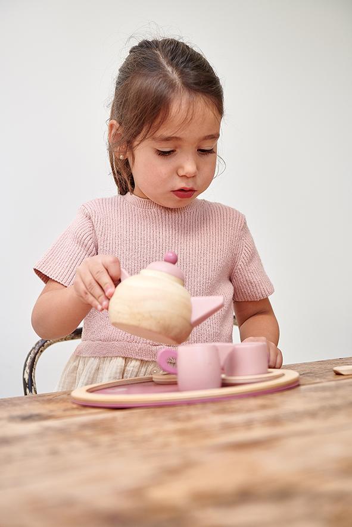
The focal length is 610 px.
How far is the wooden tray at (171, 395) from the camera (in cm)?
57.0
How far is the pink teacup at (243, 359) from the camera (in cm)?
65.6
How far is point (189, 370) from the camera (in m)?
0.601
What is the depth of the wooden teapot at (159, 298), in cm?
59.1
